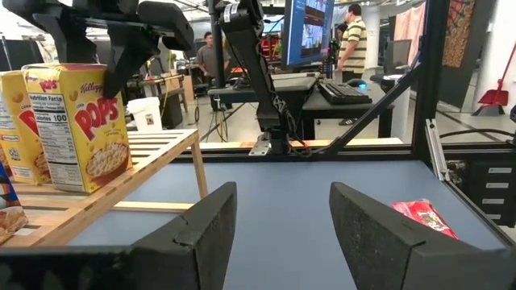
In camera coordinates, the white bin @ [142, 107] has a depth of 4.0 m.
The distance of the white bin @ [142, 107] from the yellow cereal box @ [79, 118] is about 4.1 m.
